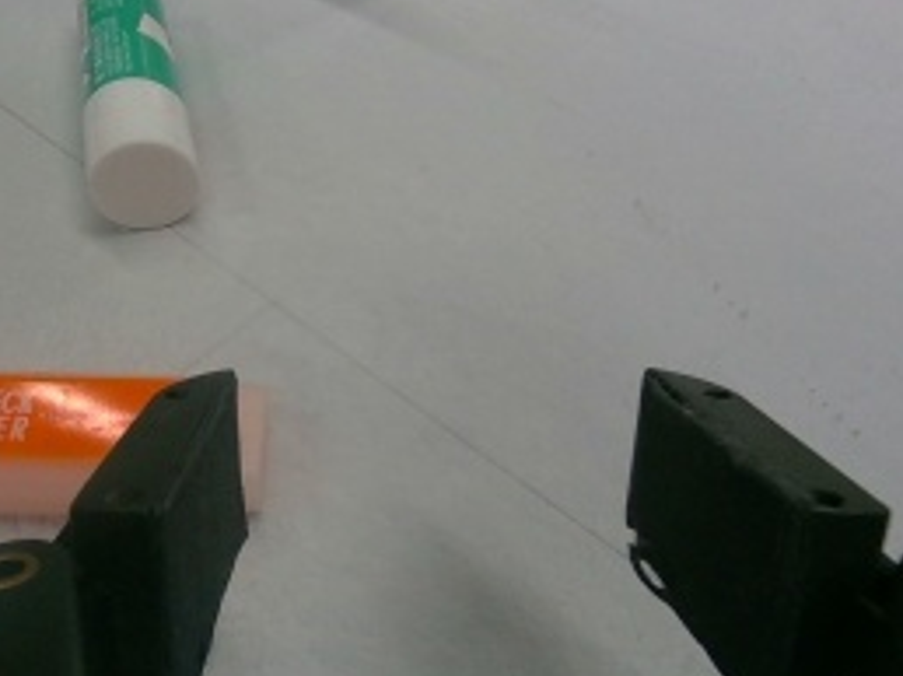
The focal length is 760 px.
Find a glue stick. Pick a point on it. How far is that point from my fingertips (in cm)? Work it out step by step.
Where the fingertips would meet: at (429, 428), depth ~ 11.2 cm
Glue stick: at (138, 131), depth ~ 17.1 cm
Forward = object depth - fingertip depth = 17.1 - 11.2 = 5.9 cm
Right of the fingertips ~ -6.1 cm
Down from the fingertips ~ -6.4 cm
Distance = sqrt(forward**2 + right**2 + down**2) = sqrt(5.9**2 + (-6.1)**2 + (-6.4)**2) = 10.6 cm
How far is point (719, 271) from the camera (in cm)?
18.3
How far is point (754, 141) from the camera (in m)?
0.213
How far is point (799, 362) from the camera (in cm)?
16.7
